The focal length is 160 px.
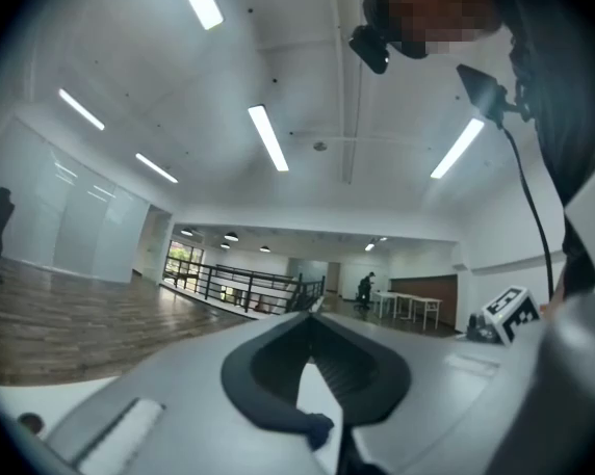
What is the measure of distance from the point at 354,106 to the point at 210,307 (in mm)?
4698

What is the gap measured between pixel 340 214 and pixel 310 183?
41.73 inches

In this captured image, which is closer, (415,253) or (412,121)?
(412,121)

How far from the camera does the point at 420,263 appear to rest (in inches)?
170.49

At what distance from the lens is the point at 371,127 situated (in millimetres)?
2003

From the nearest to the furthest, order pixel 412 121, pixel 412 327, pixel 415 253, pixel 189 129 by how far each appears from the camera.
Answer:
pixel 412 121, pixel 189 129, pixel 412 327, pixel 415 253

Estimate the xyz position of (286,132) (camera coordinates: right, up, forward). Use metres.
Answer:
(-0.211, 1.887, 2.521)

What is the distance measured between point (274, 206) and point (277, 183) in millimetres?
619

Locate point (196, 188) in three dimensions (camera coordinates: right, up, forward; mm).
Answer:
(-3213, 1537, 4418)

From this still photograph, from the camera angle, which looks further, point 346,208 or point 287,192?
point 287,192

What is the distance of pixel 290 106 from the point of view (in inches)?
80.07

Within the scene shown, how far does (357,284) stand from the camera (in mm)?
5108

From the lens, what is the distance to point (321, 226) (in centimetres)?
325.3

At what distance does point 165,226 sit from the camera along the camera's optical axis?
3967 millimetres

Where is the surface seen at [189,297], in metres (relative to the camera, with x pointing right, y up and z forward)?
(-2.818, -1.570, 3.549)

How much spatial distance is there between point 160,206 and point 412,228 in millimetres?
6350

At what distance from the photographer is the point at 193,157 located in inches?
132.25

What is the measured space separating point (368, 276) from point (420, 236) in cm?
277.6

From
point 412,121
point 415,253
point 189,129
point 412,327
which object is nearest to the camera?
point 412,121

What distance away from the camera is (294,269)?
18.992 feet

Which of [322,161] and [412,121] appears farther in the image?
[322,161]

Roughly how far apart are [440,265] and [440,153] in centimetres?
316.1

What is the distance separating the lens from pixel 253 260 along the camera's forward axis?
5410 mm
